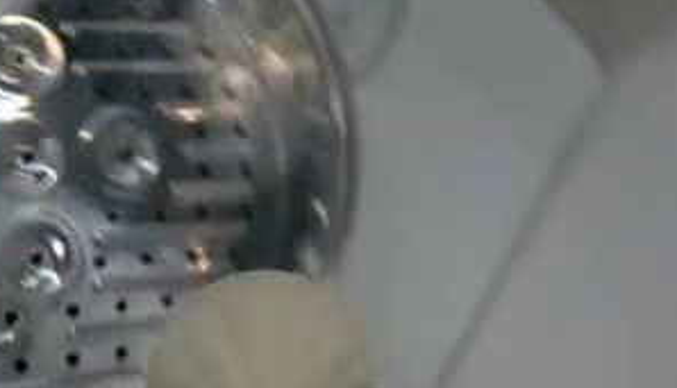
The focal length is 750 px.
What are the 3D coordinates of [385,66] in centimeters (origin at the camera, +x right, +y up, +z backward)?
(3.7, 11.0, -67.5)

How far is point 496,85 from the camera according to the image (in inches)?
28.99

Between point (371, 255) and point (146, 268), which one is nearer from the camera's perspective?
point (146, 268)

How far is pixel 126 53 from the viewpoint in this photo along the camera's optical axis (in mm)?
394

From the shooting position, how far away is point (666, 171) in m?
0.61

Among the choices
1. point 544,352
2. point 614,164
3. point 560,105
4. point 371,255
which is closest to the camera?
point 544,352

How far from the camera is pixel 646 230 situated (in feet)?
1.88

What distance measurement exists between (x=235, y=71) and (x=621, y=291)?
0.31 m

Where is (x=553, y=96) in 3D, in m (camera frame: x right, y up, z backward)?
(0.203, 0.093, -0.770)

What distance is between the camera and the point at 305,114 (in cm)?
38.7

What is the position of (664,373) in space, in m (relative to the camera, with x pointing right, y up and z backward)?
(0.184, -0.103, -0.452)

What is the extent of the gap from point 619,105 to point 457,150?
0.18 meters

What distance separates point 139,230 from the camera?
0.37 m

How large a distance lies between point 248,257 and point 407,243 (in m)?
0.27

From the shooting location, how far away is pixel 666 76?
732 millimetres

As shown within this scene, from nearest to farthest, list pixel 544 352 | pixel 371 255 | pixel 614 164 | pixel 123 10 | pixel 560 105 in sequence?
pixel 123 10, pixel 544 352, pixel 371 255, pixel 614 164, pixel 560 105

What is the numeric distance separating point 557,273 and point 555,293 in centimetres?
2.4

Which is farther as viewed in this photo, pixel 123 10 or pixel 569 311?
pixel 569 311

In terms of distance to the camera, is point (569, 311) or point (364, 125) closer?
point (569, 311)

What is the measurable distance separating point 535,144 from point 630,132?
0.08 metres

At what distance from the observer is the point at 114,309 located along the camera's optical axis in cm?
35.6

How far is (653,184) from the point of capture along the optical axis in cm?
61.4

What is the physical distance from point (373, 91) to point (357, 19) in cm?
6.5
